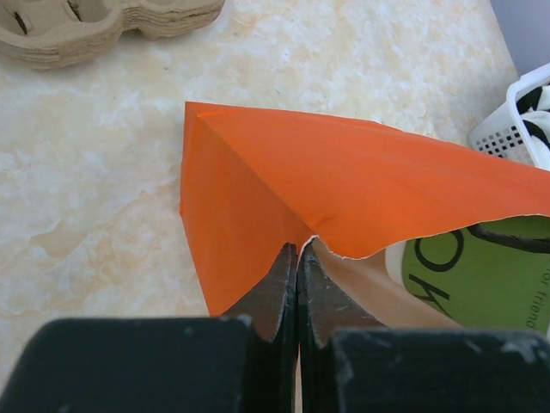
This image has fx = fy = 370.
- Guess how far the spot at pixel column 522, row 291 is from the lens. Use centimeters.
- Roughly 15.9 cm.
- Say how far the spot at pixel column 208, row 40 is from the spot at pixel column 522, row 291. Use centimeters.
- Straight line: 40.0 cm.
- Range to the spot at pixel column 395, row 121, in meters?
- About 0.518 m from the camera.
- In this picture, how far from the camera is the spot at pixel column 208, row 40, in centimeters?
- I'd estimate 43.0 cm.
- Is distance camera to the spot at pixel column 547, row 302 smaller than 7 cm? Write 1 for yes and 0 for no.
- 0
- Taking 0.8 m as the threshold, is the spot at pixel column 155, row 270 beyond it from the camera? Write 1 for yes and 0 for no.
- 0
